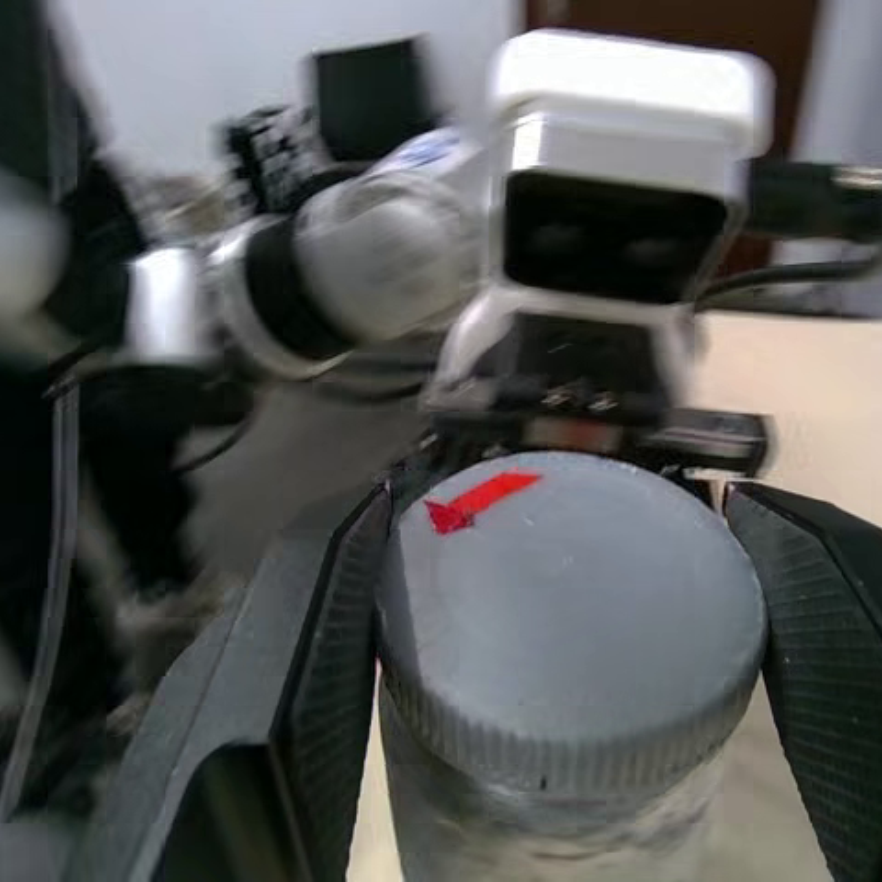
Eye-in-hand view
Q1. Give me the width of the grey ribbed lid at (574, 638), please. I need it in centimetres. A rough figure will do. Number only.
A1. 4

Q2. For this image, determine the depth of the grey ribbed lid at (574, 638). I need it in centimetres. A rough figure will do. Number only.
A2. 8

